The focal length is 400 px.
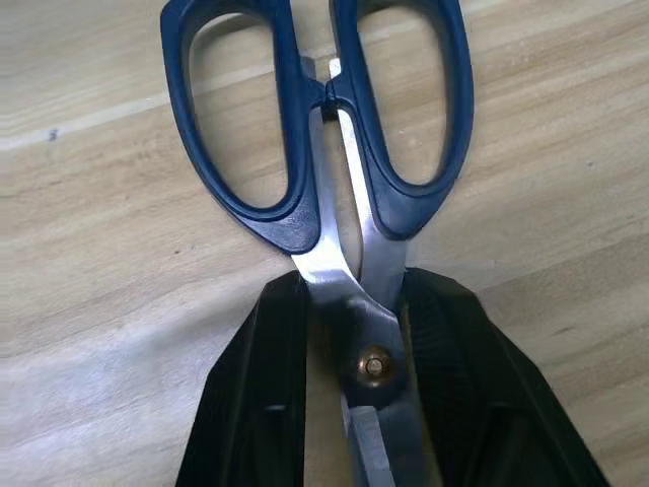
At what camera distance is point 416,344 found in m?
0.09

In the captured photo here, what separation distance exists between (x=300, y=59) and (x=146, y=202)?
59 millimetres

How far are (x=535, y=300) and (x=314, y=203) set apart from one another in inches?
2.53

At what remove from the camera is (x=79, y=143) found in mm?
117

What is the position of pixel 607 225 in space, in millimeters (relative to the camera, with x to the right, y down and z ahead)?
(78, -5, 109)

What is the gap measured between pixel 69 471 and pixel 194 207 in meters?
0.07

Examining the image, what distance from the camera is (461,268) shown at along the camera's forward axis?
0.352ft

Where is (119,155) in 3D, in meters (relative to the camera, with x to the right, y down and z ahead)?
(-0.060, -0.026, 0.116)

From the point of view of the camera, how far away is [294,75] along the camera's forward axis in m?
0.11

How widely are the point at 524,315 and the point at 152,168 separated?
0.11 m

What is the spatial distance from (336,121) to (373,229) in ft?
0.11

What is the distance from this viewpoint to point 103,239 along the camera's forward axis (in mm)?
111

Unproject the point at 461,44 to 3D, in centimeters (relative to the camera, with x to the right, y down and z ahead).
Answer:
(3.9, -5.7, 11.3)

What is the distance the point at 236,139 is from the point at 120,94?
0.04 m

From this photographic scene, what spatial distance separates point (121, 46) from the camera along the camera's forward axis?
0.12 m

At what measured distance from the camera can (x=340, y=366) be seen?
0.09 m

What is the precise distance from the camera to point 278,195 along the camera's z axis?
0.363 feet

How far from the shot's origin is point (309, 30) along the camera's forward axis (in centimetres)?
11.9
